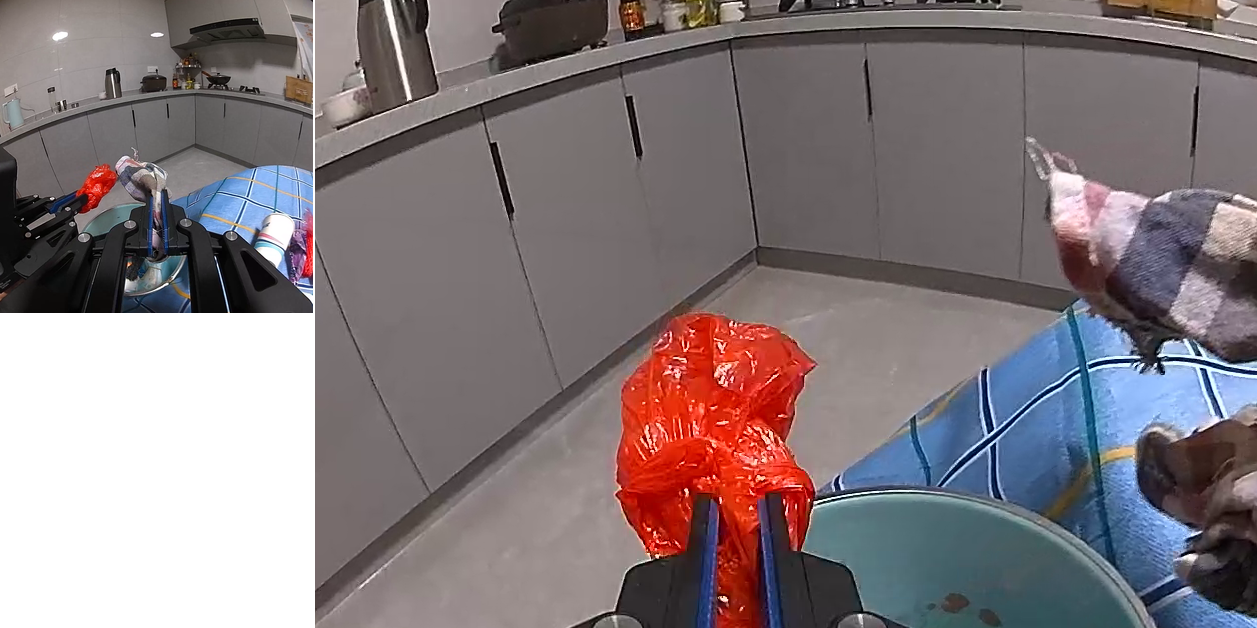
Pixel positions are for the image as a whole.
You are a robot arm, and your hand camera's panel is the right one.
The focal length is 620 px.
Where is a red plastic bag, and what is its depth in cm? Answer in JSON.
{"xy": [711, 444], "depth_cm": 14.1}
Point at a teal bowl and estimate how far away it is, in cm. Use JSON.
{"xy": [1014, 584], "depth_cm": 26.7}
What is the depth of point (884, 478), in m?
0.471
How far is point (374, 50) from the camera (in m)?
0.850
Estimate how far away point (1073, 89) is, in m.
1.171
